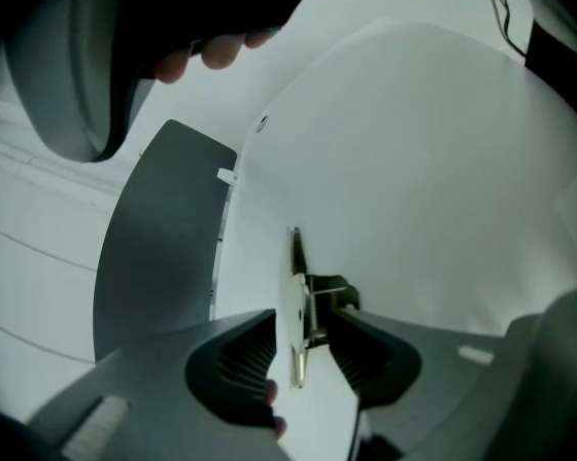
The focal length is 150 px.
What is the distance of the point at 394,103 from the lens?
11.5cm

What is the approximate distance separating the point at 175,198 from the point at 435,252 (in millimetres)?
430

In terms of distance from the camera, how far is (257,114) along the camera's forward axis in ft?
1.485

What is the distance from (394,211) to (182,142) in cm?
49.0

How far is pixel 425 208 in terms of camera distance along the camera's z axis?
8.4 centimetres

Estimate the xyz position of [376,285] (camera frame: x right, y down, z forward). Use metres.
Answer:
(0.063, 0.039, 0.098)

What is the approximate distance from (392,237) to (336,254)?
0.048m

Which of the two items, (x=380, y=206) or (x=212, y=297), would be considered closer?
(x=380, y=206)

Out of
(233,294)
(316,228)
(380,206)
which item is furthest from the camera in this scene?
(233,294)

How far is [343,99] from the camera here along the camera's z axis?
173 mm

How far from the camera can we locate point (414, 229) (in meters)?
0.087

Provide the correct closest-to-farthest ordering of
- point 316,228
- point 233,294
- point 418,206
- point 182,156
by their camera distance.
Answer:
point 418,206 < point 316,228 < point 233,294 < point 182,156

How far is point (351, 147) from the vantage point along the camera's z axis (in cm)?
14.5

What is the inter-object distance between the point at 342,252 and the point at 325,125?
0.580 feet

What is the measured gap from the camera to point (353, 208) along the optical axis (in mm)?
128

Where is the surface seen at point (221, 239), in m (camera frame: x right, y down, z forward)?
(-0.166, 0.021, 0.367)

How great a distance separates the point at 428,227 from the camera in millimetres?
81

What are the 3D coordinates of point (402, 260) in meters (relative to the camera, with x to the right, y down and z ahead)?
(0.077, 0.021, 0.089)

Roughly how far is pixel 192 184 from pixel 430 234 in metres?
0.439

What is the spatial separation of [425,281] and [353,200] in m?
0.085

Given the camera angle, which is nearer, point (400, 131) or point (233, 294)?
point (400, 131)

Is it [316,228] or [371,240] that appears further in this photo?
[316,228]

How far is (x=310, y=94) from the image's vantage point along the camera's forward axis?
248mm
